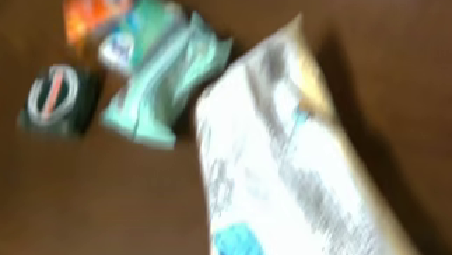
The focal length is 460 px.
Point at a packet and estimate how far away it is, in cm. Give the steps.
Pixel: (314, 254)
Endpoints: (211, 243), (361, 163)
Apparent size = sqrt((361 - 211)**2 + (243 - 163)**2) = 170 px
Actual size ~ 10.3 cm
Depth = focal length * actual size / apparent size = 460 * 10.3 / 170 = 27.9 cm
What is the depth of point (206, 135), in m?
0.294
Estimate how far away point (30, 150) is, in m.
0.446
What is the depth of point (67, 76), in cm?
43.0
